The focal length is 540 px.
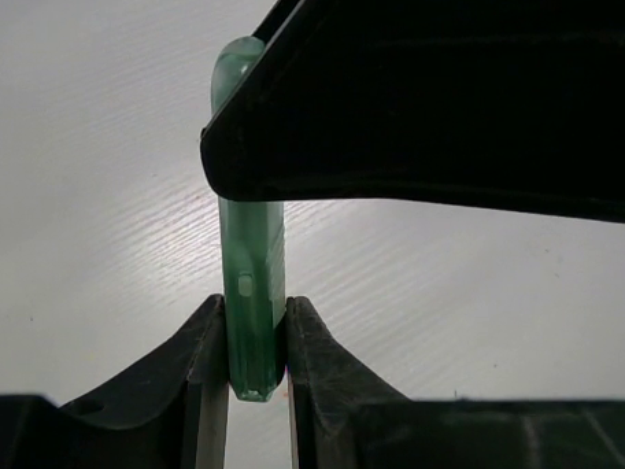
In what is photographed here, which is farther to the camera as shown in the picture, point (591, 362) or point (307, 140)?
point (591, 362)

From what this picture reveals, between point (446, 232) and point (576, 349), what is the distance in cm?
9.6

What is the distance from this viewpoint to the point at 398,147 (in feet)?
0.258

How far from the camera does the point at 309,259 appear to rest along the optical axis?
0.955ft

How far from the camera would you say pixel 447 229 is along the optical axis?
31.4 centimetres

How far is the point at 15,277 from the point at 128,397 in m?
0.216

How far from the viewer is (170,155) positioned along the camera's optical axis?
295mm

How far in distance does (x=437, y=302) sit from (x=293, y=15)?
0.244 metres

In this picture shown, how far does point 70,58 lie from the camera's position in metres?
0.303

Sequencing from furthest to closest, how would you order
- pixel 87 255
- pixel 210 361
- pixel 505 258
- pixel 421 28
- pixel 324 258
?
1. pixel 505 258
2. pixel 324 258
3. pixel 87 255
4. pixel 210 361
5. pixel 421 28

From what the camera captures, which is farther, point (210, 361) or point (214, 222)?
point (214, 222)

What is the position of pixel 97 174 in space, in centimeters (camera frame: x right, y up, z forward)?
(-11.6, 3.2, 28.3)

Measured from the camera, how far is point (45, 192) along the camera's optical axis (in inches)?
10.79

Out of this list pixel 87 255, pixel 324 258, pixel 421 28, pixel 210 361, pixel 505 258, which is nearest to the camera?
pixel 421 28

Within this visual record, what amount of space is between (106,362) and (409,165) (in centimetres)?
21.9

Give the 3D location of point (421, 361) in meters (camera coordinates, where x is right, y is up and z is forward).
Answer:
(0.057, -0.067, 0.285)

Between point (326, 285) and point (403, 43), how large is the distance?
8.82 inches

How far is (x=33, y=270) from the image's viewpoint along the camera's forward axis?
0.260m

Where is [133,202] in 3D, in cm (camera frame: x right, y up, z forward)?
(-9.6, 1.7, 28.2)

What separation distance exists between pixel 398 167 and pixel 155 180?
0.231m

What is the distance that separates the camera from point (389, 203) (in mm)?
313

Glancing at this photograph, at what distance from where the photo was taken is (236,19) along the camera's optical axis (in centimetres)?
33.4

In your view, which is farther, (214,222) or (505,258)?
(505,258)
